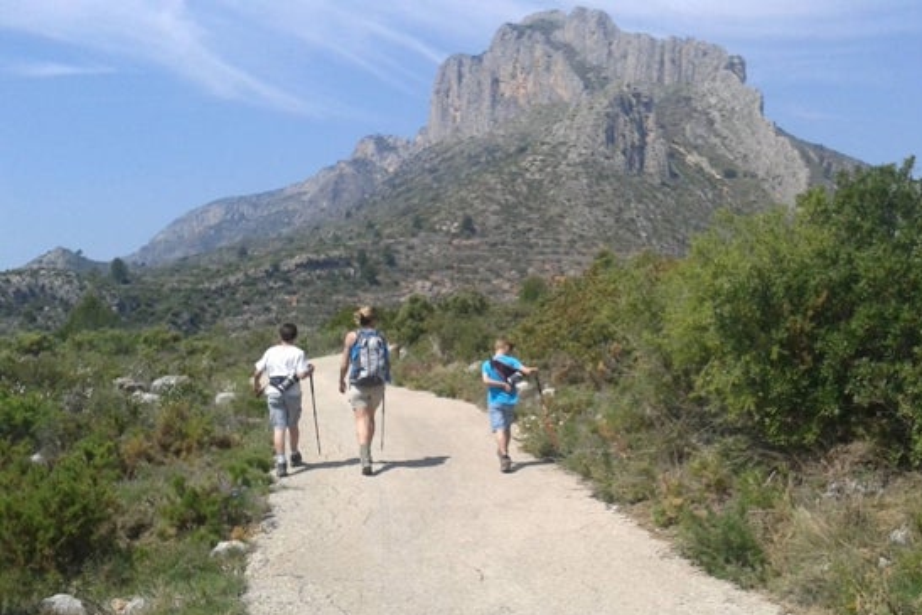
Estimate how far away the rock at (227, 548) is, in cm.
778.9
